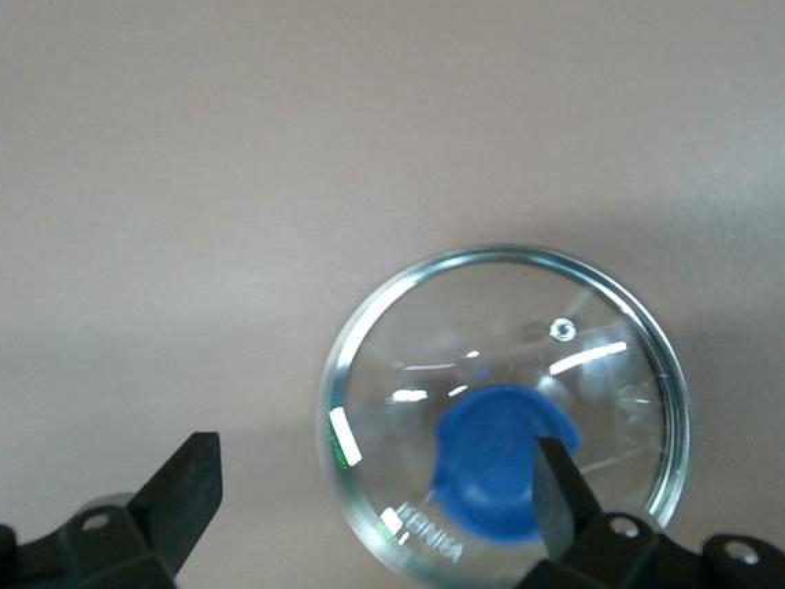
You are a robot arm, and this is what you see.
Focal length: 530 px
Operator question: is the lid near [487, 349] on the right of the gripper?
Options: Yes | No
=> Yes
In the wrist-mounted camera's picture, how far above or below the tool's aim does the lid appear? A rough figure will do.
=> 15 mm up
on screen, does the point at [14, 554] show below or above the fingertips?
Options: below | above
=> below
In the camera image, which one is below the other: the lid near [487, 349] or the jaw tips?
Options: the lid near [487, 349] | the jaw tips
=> the jaw tips
